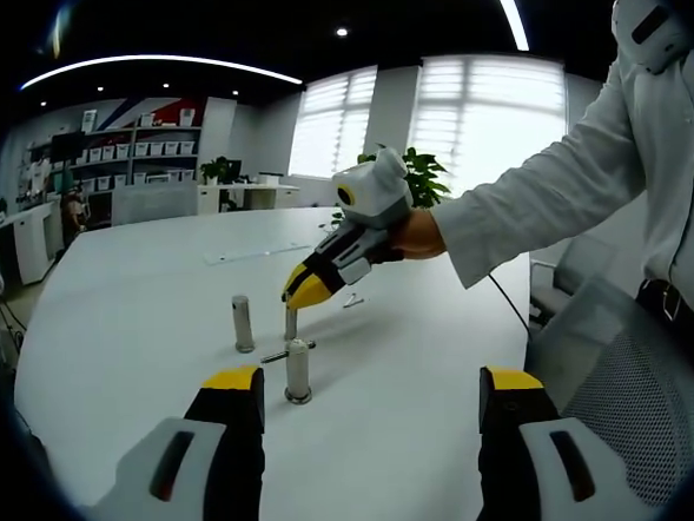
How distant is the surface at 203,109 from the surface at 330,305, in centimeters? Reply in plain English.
Looks like 560 cm.

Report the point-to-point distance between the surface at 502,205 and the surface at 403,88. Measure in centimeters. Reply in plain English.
307 cm

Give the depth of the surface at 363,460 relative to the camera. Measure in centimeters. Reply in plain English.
The surface at 363,460 sits about 15 cm away.

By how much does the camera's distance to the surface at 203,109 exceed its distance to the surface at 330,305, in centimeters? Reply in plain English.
The gap is 344 cm.

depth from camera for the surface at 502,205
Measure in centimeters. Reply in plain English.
Estimated at 24 cm.

